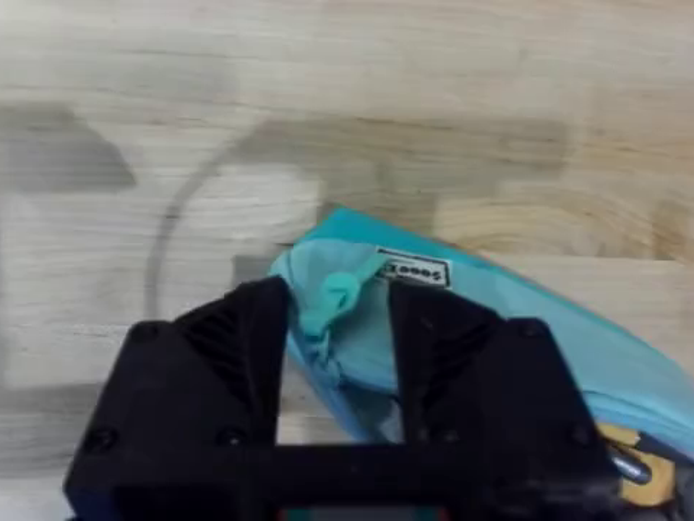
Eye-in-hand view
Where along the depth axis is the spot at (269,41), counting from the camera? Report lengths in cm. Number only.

25.9

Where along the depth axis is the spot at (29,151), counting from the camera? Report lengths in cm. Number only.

25.7

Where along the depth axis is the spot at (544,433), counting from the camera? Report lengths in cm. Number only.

11.2

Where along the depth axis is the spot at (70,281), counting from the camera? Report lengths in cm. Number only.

26.4

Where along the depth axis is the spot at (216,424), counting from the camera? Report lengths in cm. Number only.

12.0

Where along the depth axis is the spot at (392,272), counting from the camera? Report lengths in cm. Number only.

22.4

